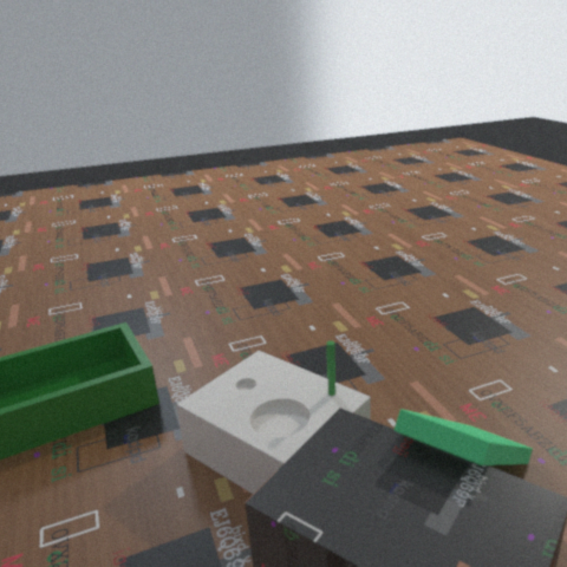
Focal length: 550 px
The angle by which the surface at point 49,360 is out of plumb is 0°.
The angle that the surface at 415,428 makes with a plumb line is 39°.
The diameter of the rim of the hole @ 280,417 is 4 centimeters.
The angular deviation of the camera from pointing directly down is 65°.
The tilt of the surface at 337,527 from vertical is 90°.
